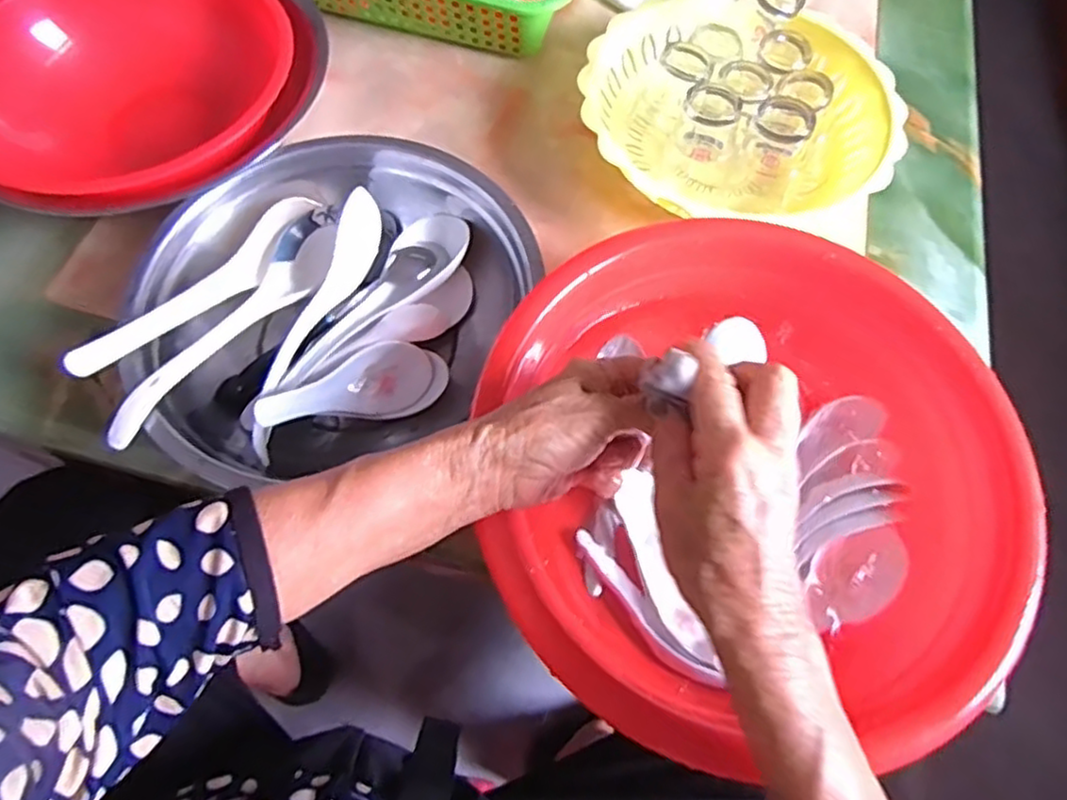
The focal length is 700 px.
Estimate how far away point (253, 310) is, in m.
0.45
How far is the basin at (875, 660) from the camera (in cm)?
41.5
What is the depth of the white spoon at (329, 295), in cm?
47.4
